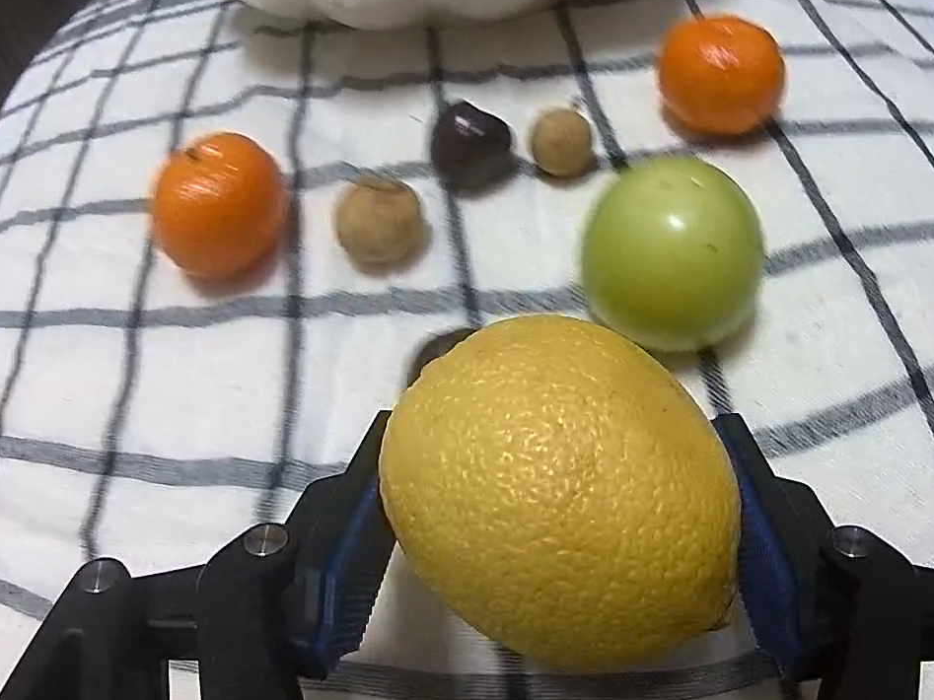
Prompt: Which has the narrower real-world width, the dark cherry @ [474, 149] or the big yellow lemon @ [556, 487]?
Response: dark cherry

Prompt: Looking at the frame, which way is the big yellow lemon from the dark cherry, up or down?
Response: down

Prompt: Benchmarked against the dark cherry, is the big yellow lemon farther or closer from the viewer's standpoint?
Response: closer

